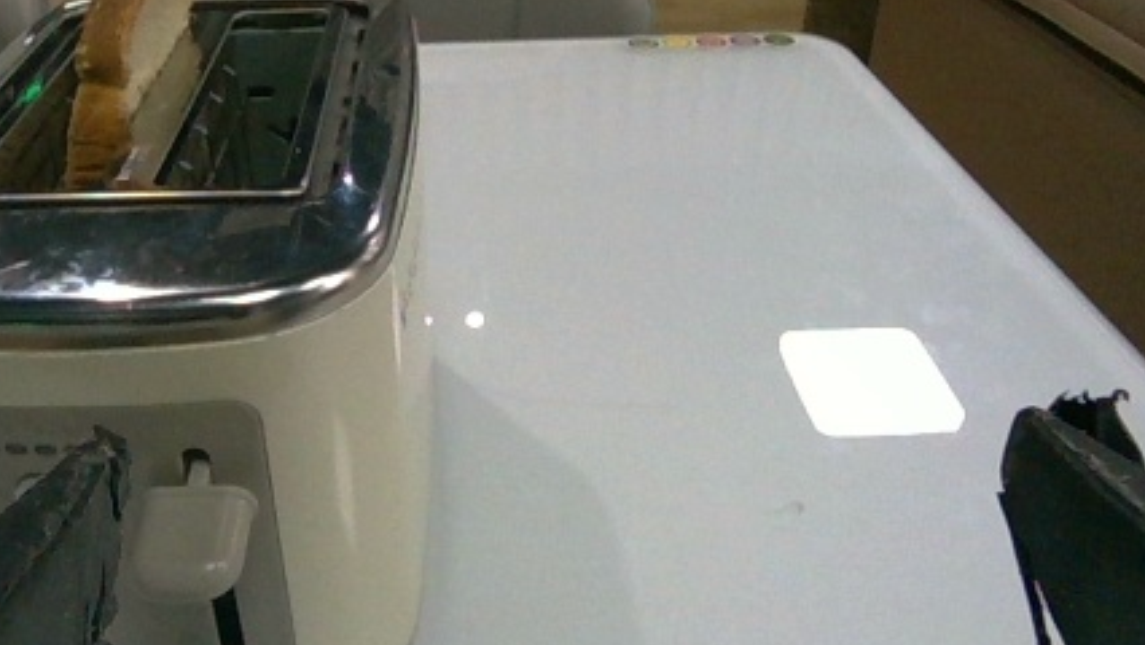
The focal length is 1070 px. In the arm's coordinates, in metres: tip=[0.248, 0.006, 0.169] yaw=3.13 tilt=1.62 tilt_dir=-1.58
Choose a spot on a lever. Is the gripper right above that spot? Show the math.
Lever: pixel (194, 538)
Going straight down, the gripper lands: below the image
Error right in the image ≈ -0.067 m
Error up in the image ≈ 0.107 m
Image right, in the arm's axes = (cos(yaw), sin(yaw)) = (cos(3.13), sin(3.13)) = (-1.000, 0.012)
Image up, in the arm's axes = (-sin(yaw), cos(yaw)) = (-0.012, -1.000)
Move = error right · image right + error up · image up = -0.067 · (-1.000, 0.012) + 0.107 · (-0.012, -1.000) = (0.066, -0.108) m
New position = tip + move = (0.248, 0.006) + (0.066, -0.108) = (0.314, -0.102) m
Distance to move = √(0.066² + (-0.108)²) = 0.127 m
Lined up (within 0.02 m)? 0.127 ≥ 0.02, so no
